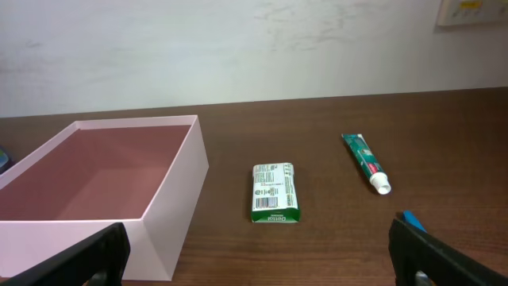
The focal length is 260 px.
how far is the teal toothpaste tube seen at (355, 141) in front of gripper along the direction its pointing
(in centimeters) Use a full sentence. -> For the fingertips to be even with the teal toothpaste tube, the arm must advance 30.5 centimetres.
Moving forward 30 centimetres along where it's aimed, does the hand stay short of the green soap packet? Answer yes or no. -> no
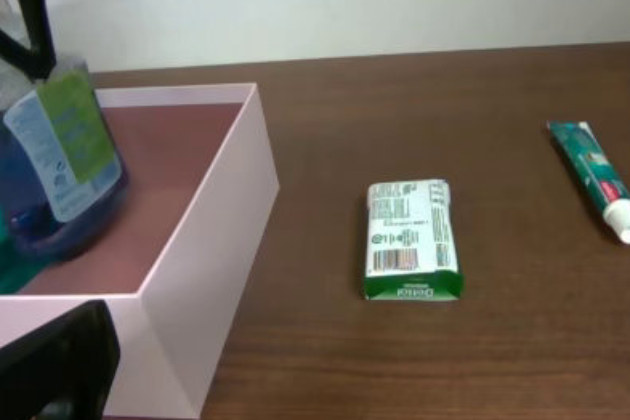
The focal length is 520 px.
how far is the blue mouthwash bottle seen at (29, 125) in front of gripper along the direction its pointing
(in centimeters) Use a full sentence. -> For the fingertips to be even with the blue mouthwash bottle seen at (29, 125), the arm must advance 19.6 centimetres.
Moving forward 20 centimetres along where it's aimed, does the hand stay short of the teal toothpaste tube? Answer yes or no. -> yes
